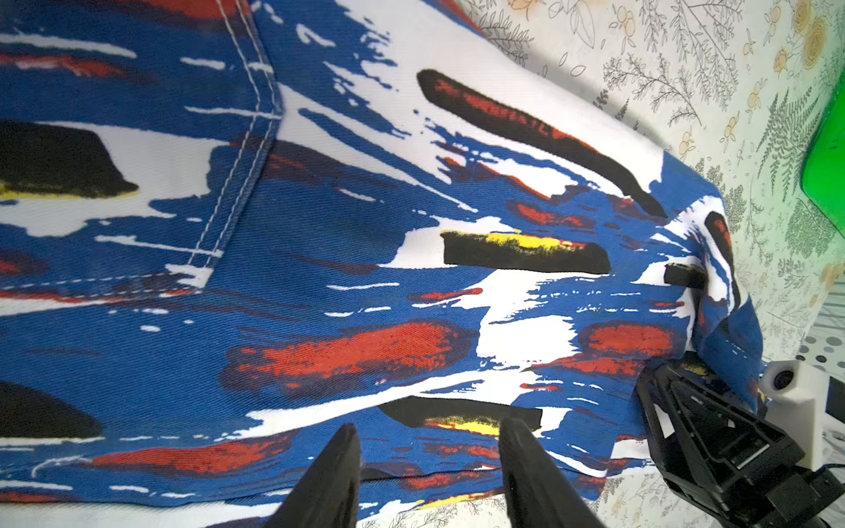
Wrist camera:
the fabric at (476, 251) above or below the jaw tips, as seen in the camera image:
Above
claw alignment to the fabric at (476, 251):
Right 3 cm / up 2 cm
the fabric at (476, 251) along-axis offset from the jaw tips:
9 cm
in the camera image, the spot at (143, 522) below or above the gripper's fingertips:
Below
